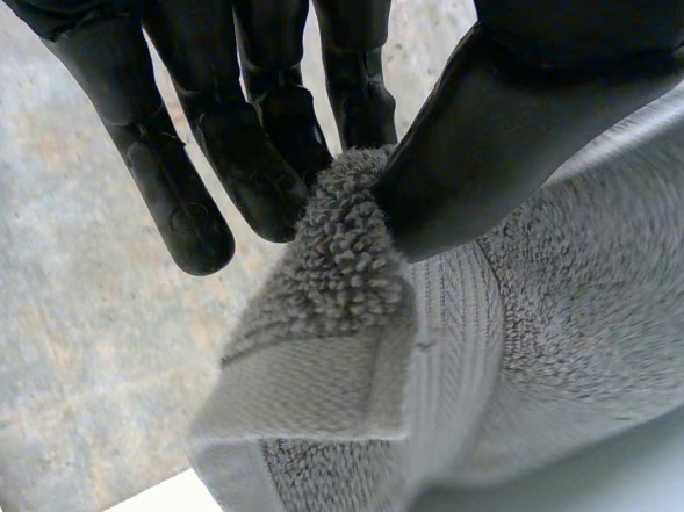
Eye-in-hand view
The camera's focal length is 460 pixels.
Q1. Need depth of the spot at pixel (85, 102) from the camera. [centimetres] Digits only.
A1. 51.6

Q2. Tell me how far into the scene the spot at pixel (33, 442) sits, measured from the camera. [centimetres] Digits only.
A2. 48.8

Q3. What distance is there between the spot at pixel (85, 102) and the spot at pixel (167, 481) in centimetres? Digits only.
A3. 45.0

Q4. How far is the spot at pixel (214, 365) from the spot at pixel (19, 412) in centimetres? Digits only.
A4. 21.1

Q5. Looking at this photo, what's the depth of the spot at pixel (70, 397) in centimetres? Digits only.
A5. 50.2

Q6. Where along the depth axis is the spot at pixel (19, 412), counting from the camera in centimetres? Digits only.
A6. 48.5

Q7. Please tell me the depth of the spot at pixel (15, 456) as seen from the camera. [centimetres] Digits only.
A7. 48.2

